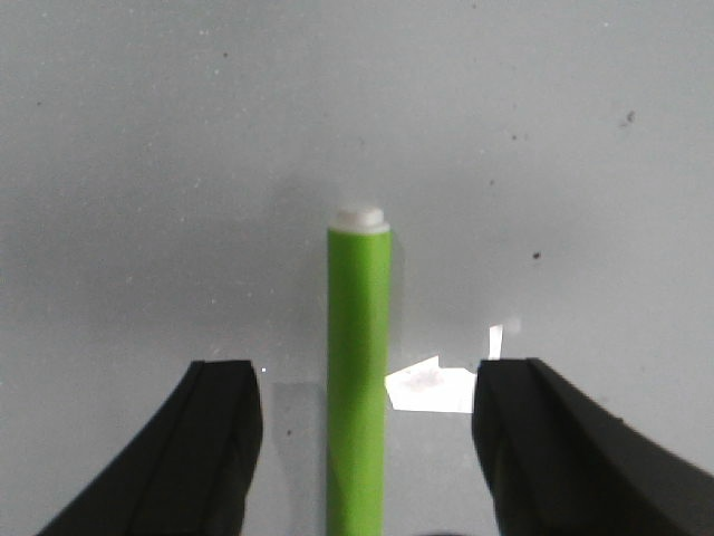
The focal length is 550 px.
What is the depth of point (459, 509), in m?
0.159
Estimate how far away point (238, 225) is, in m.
0.144
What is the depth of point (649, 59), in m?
0.140
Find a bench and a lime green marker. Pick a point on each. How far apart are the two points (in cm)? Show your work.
Bench: at (135, 168), depth: about 14.2 cm
Lime green marker: at (360, 379), depth: about 14.5 cm
Offset in the image plane: about 8.0 cm
Depth offset = 14.5 - 14.2 = 0.3 cm
Distance = sqrt(offset in the image plane^2 + depth offset^2) = sqrt(8.0^2 + 0.3^2) = 8.0 cm
